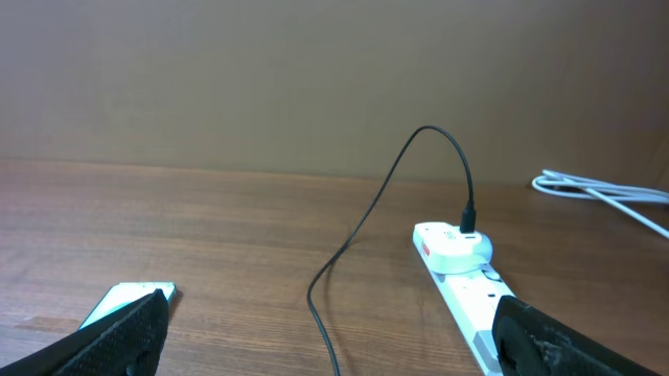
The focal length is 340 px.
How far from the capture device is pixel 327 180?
625 mm

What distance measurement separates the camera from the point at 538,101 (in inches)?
21.89

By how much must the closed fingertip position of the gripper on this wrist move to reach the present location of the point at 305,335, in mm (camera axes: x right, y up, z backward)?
(-23, -103, -217)

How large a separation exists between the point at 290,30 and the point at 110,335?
0.550m

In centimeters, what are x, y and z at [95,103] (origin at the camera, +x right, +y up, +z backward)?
(-44.0, 15.5, -62.7)

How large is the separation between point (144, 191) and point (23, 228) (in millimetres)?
161

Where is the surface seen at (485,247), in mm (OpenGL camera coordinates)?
(159, -62, -349)

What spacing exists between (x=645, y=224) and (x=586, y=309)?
259 millimetres

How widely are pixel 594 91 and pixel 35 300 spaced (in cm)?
80.0

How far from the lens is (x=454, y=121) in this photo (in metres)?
0.583

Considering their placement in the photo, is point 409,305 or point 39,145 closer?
point 409,305

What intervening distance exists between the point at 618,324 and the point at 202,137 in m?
0.651

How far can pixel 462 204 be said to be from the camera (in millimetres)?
551

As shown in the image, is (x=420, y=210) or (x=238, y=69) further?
(x=238, y=69)

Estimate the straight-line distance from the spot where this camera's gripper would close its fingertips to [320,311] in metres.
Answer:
0.260

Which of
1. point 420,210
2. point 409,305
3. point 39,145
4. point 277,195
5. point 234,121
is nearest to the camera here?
point 409,305

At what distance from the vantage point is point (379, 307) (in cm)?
34.6

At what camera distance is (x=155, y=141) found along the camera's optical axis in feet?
2.134

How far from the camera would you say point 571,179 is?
0.588 m

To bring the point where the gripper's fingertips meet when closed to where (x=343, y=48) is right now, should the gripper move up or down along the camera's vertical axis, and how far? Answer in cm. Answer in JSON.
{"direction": "up", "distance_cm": 25.9}

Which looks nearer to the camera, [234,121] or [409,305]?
[409,305]

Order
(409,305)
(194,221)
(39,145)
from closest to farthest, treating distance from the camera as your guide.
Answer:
(409,305)
(194,221)
(39,145)

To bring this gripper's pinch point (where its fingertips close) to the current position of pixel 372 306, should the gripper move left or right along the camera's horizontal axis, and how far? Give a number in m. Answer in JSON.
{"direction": "right", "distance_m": 0.043}

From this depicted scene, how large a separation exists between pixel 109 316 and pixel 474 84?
0.590 metres

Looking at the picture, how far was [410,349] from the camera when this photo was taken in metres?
0.301

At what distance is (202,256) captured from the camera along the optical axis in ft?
1.361

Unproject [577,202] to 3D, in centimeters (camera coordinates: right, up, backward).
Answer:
(41.7, -2.6, -56.8)
